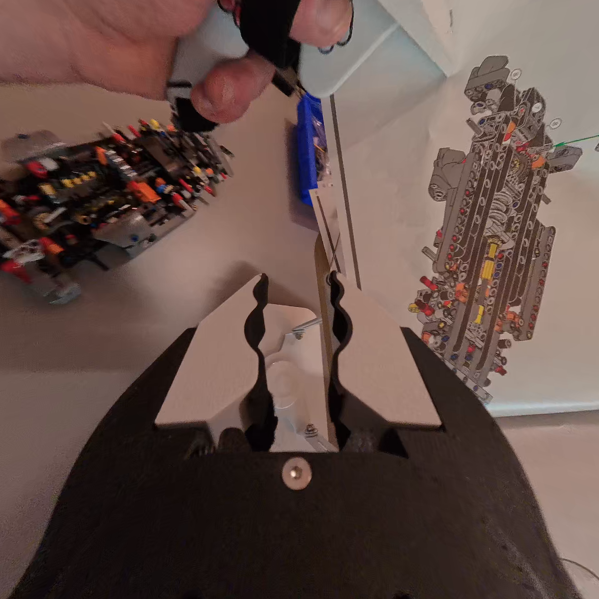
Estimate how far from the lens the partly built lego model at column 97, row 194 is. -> 24.6 centimetres.
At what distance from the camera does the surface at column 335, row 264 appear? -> 20.2 centimetres.
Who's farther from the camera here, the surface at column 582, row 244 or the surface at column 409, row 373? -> The surface at column 582, row 244.
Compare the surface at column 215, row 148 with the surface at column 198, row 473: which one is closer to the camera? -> The surface at column 198, row 473.
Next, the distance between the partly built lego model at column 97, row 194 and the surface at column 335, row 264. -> 24.3 centimetres.
